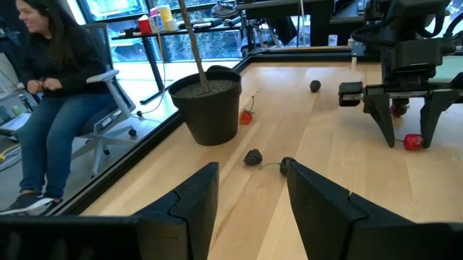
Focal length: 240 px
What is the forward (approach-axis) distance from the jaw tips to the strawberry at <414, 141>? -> To be level with the strawberry at <414, 141>, the gripper must still advance 195 mm.
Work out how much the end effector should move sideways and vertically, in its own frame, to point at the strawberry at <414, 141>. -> Aligning the claw with the strawberry at <414, 141> in the gripper's frame takes 233 mm to the right and 63 mm down.
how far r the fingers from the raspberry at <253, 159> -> The raspberry at <253, 159> lies roughly 222 mm from the fingertips.
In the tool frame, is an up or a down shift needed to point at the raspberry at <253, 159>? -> In the end effector's frame, pointing straight at the raspberry at <253, 159> requires the gripper to move down.
